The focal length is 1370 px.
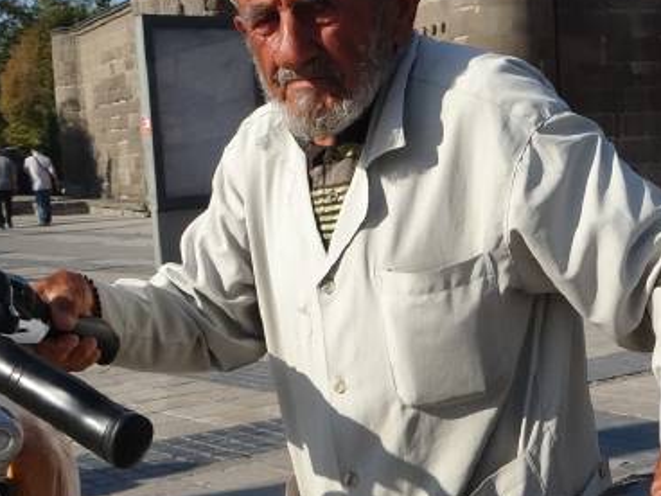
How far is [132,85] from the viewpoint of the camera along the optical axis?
31.0m

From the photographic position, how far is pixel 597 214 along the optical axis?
183 centimetres

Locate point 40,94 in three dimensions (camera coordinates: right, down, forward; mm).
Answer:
(-11507, -6087, 56324)

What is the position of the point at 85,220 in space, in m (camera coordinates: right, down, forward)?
(-5.12, -0.57, 29.41)

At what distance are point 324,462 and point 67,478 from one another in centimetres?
39

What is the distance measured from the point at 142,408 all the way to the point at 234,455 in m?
1.50

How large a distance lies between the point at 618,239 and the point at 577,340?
277mm

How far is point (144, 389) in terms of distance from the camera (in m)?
8.74

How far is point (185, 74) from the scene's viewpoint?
858 cm

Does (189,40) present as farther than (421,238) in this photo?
Yes

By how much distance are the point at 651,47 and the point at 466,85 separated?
19095 millimetres

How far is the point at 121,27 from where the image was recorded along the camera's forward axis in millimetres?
30807

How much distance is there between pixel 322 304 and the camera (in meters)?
2.02

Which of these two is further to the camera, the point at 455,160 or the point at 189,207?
the point at 189,207

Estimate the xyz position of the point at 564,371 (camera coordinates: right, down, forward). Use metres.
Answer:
(0.34, 0.18, 1.99)

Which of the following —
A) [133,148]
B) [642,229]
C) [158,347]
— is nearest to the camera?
[642,229]

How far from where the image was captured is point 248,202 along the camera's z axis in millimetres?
2227

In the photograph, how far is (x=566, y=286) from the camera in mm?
1866

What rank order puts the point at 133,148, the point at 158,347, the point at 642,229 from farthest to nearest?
the point at 133,148 → the point at 158,347 → the point at 642,229

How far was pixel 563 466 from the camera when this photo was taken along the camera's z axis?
197cm

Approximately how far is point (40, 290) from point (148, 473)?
4.53m

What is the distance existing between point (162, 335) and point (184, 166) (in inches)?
251
